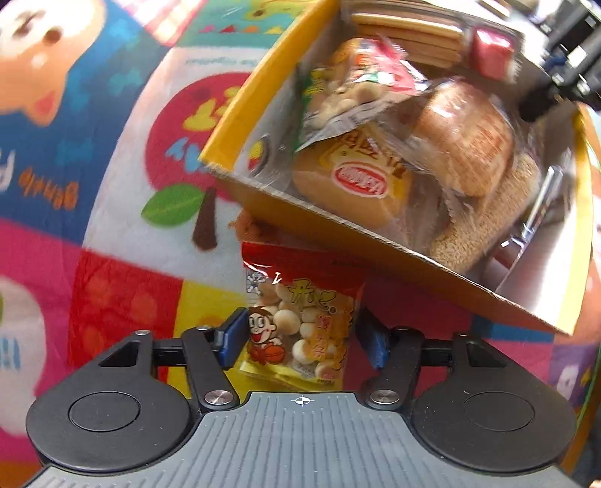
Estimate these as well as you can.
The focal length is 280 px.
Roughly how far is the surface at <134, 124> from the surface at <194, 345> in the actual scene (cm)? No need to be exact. 20 cm
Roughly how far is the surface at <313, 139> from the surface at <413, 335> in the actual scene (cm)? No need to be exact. 10 cm
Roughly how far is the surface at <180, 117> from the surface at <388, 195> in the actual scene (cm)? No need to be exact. 17 cm
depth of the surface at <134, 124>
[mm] 188 mm
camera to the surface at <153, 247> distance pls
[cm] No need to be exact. 17 cm
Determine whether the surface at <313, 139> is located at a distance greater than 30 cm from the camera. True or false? false
